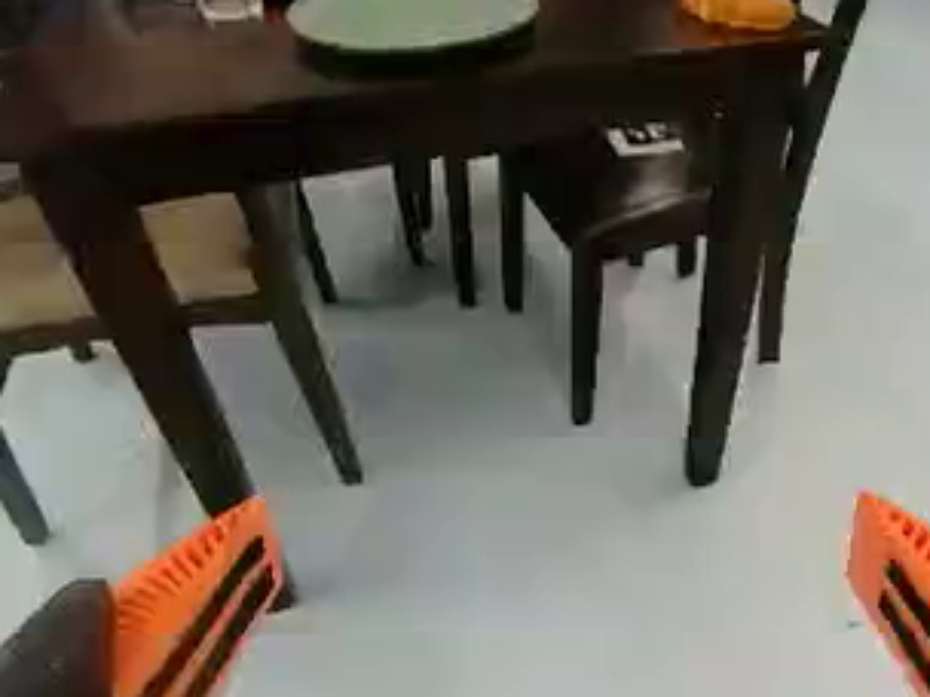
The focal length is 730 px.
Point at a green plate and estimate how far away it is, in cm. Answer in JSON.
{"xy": [417, 10], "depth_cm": 75.2}
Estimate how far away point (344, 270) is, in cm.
163.9
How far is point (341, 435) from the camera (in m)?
1.12
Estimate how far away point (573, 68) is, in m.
0.67
